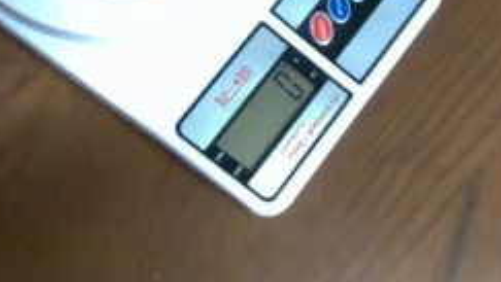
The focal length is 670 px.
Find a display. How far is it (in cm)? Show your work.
Pixel: (281, 93)
Opposite edges: (233, 156), (298, 74)
Size in the image = √((298 − 233)² + (156 − 74)²) = 105 px
Actual size ≈ 5.0 cm
Depth = focal length × actual size ÷ size in the image = 670 × 5.0 ÷ 105 = 31.9 cm
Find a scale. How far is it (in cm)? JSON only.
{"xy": [240, 58], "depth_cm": 30.9}
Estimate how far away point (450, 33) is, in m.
0.35
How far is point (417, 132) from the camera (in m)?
0.34
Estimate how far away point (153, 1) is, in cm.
28.9
